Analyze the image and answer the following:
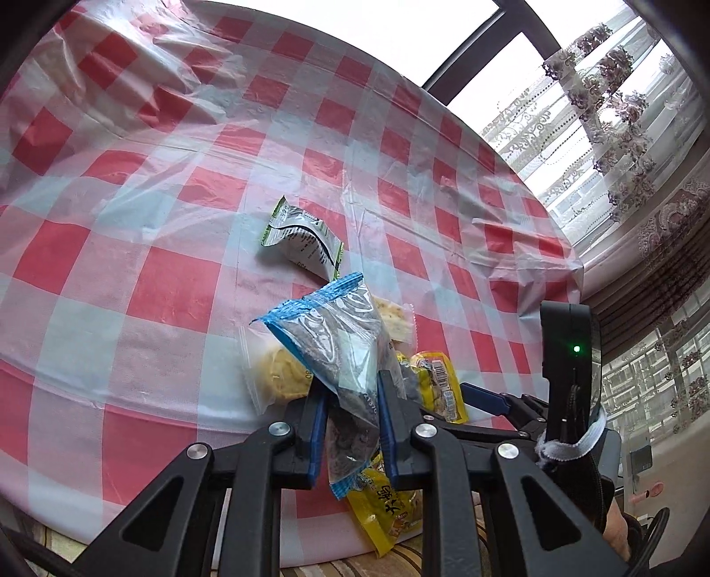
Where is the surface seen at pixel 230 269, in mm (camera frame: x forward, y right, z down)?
(182, -86, -27)

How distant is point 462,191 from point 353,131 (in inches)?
8.97

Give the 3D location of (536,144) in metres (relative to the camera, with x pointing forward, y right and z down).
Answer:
(0.538, 0.524, -0.458)

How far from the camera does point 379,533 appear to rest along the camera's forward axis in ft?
0.421

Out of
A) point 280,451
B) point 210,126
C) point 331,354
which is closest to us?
point 280,451

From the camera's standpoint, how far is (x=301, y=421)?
0.081 metres

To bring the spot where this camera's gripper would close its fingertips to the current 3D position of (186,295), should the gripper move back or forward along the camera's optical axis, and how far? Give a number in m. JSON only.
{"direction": "forward", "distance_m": 0.024}

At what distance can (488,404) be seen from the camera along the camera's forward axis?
207mm

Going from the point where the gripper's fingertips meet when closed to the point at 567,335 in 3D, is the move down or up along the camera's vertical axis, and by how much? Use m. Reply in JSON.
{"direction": "up", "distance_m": 0.021}

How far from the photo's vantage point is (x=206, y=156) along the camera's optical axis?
22.4 centimetres

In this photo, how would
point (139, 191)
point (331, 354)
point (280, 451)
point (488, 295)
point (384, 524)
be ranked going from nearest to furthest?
point (280, 451) < point (331, 354) < point (384, 524) < point (139, 191) < point (488, 295)

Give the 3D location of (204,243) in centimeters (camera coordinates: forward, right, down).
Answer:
(17.9, -10.8, -4.7)

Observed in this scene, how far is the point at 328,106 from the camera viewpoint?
1.086ft

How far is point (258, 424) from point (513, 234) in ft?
1.629

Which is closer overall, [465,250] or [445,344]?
[445,344]

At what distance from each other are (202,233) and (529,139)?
819mm

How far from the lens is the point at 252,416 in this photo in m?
0.143

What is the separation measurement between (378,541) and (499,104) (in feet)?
2.836

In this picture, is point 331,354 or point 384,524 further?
point 384,524

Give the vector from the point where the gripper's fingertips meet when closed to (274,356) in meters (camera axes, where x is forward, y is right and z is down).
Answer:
(0.020, -0.043, -0.007)

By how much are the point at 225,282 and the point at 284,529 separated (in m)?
0.163

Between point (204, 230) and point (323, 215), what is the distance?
0.414 feet

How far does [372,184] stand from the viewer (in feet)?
1.160

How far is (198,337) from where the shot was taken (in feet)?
0.484

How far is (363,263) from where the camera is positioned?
265 millimetres

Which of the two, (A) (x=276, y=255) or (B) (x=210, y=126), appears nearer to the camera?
(A) (x=276, y=255)

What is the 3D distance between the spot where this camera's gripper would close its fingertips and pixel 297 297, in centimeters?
9.2
